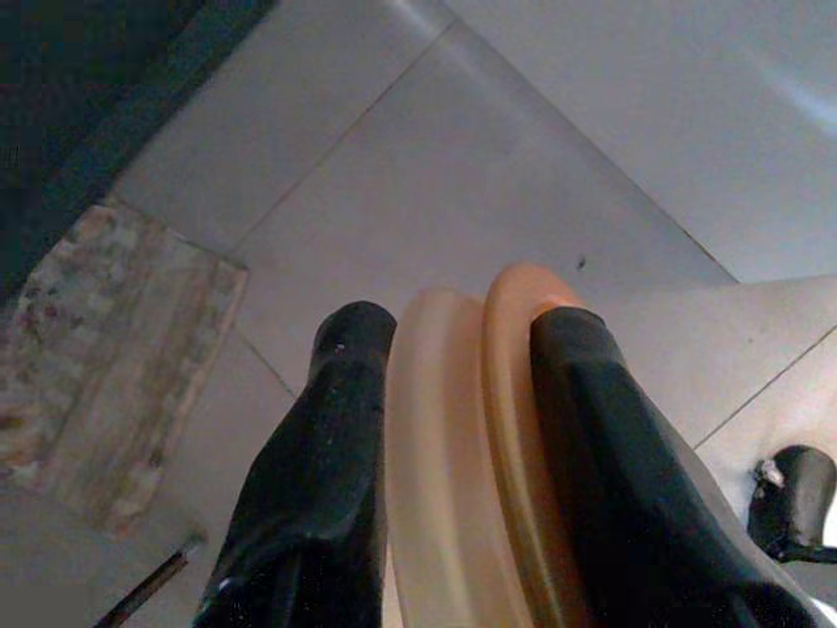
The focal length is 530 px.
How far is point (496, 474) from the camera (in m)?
0.067
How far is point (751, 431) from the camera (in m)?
0.611
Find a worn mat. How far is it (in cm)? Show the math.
Pixel: (106, 355)
Edge pixels: (41, 491), (158, 221)
Span in pixels = sqrt((158 - 41)^2 + (491 - 221)^2) = 294 px
True span: about 41.6 cm
Distance = focal length * true span / span in pixels = 530 * 41.6 / 294 = 75.0 cm
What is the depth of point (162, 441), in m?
0.725
